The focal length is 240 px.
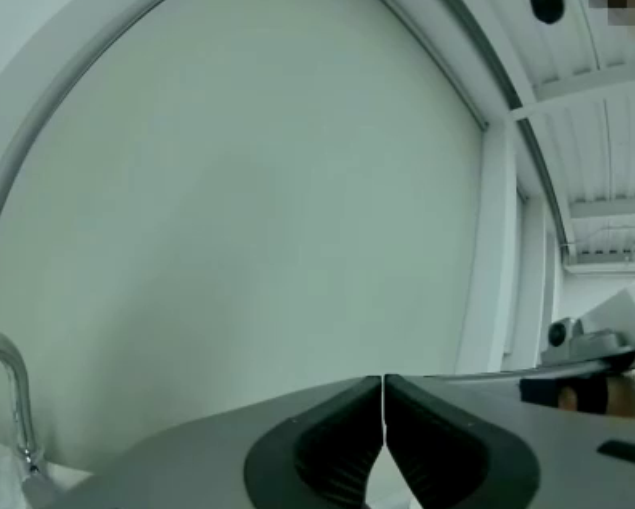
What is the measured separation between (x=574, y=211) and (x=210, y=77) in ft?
10.995

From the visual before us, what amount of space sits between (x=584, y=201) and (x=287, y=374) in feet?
10.946

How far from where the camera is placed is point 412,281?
76.3 centimetres

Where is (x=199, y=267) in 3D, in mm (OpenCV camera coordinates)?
(-221, 22, 454)

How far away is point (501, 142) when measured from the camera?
1124 millimetres

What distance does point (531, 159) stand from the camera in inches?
54.03

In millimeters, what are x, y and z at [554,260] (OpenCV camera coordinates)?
(2614, 45, 1886)

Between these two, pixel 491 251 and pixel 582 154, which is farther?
pixel 582 154

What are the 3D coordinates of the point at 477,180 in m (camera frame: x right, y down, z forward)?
(0.855, -0.427, 1.112)

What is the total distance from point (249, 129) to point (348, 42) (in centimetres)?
52.4

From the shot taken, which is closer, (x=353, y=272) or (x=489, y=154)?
(x=353, y=272)

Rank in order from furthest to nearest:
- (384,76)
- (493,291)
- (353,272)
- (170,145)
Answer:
(493,291) → (384,76) → (353,272) → (170,145)

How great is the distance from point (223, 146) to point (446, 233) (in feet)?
2.765

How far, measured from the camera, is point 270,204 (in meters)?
0.534

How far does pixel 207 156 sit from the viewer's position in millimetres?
472

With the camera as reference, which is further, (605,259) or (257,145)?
(605,259)

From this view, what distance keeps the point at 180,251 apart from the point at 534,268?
2257 mm

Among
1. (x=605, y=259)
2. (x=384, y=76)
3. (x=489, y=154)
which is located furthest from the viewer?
(x=605, y=259)

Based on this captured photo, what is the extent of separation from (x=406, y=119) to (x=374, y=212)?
0.433 meters

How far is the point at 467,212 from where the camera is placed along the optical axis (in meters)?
1.017

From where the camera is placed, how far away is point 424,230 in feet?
2.668

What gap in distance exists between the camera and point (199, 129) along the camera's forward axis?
464 millimetres

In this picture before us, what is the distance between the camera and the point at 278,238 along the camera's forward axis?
0.538 meters
